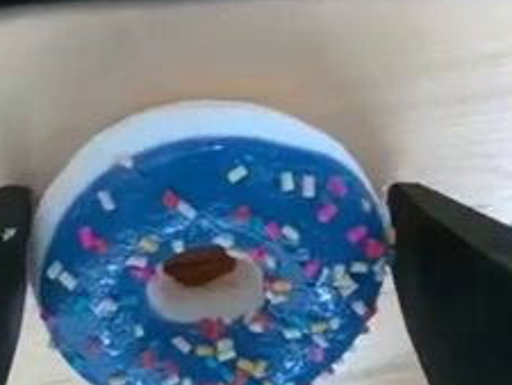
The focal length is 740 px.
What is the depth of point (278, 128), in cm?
9.7
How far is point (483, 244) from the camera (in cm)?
8.3
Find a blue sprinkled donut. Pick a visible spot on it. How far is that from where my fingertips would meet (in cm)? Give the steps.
Where the fingertips would meet: at (216, 223), depth ≈ 11.0 cm
Blue sprinkled donut: at (212, 174), depth ≈ 9.2 cm
Ahead = object depth − fingertip depth = 9.2 − 11.0 = -1.8 cm
Right of the fingertips ≈ -0.2 cm
Down from the fingertips ≈ -0.9 cm
Distance = √(ahead² + right² + down²) = √((-1.8)² + (-0.2)² + (-0.9)²) = 2.0 cm
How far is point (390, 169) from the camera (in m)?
0.11
